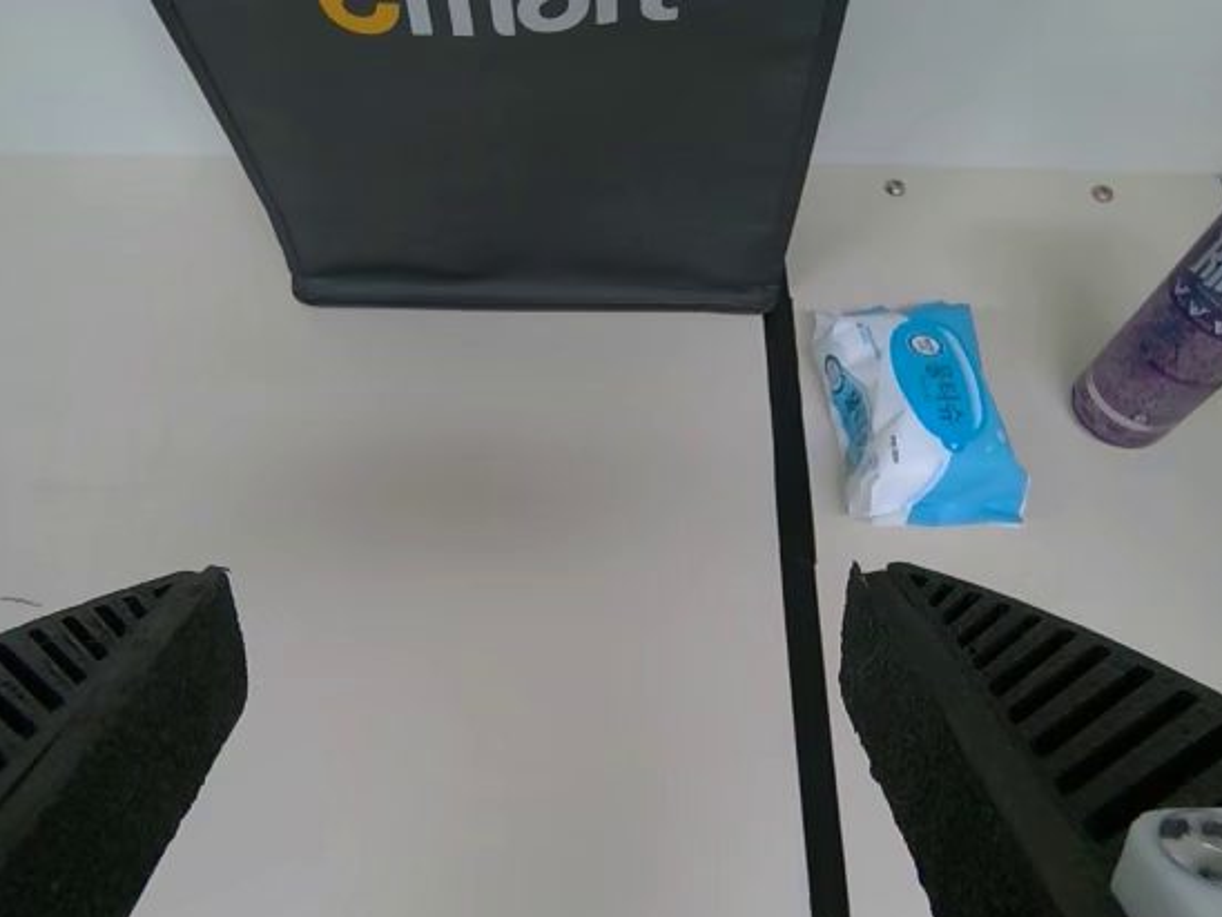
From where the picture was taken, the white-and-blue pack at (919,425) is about 44 cm away.
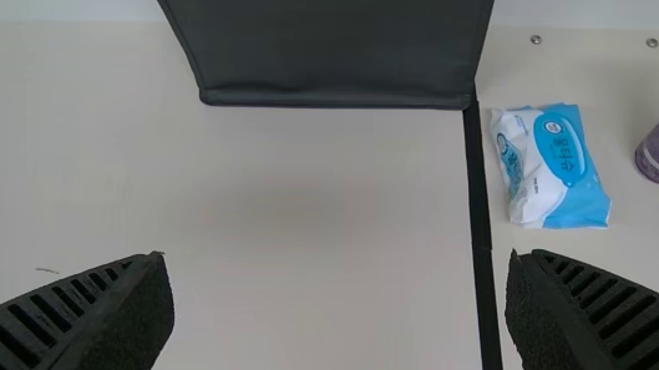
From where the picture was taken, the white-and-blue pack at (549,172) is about 44 cm away.
